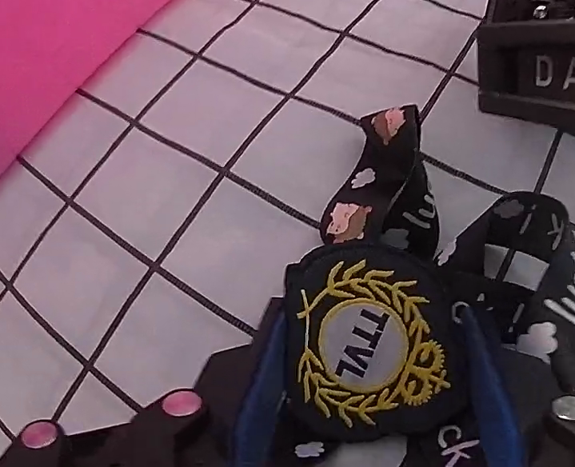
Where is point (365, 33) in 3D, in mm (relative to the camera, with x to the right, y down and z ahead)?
(30, -81, 186)

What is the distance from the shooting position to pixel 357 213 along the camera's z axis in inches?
5.53

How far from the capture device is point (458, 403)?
0.108 meters

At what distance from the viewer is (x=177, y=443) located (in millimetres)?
75

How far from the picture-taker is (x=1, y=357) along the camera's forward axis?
147 mm

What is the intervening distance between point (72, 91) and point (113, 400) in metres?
0.123

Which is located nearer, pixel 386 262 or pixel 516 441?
pixel 516 441

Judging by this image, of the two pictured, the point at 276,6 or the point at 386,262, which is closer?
the point at 386,262

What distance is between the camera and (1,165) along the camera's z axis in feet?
0.563

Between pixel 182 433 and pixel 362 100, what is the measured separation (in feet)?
0.435

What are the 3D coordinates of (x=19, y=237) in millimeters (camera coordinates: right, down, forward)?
(-102, 4, 166)

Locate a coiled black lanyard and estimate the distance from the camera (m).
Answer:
[546,294], 0.114 m

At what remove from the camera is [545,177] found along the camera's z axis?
148 millimetres

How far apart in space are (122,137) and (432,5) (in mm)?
140

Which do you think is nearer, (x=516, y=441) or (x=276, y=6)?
(x=516, y=441)

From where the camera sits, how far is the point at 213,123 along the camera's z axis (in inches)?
6.90

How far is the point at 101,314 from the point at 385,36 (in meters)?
0.149

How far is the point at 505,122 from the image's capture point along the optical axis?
0.160m

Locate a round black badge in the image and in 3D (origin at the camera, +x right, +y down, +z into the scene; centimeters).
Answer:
[369,350], at (1.9, 2.8, 11.4)

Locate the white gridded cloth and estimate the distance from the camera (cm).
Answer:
(186, 151), 17.1 cm
